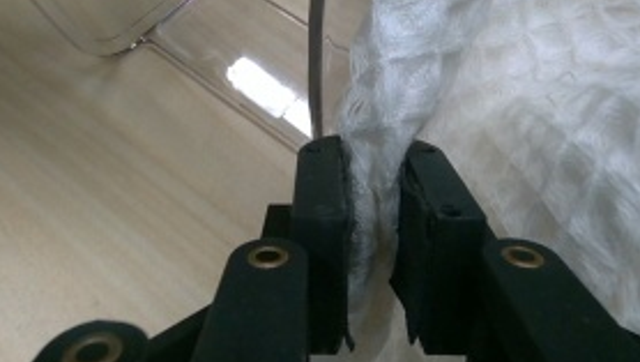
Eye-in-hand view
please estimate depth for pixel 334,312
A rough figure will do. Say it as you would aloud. Eight centimetres.
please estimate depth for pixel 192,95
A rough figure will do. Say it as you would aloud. Seventeen centimetres.
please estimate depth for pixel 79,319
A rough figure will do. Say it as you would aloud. Fourteen centimetres.
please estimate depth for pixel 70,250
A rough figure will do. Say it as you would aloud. Fifteen centimetres.
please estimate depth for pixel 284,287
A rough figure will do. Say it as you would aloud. Six centimetres.
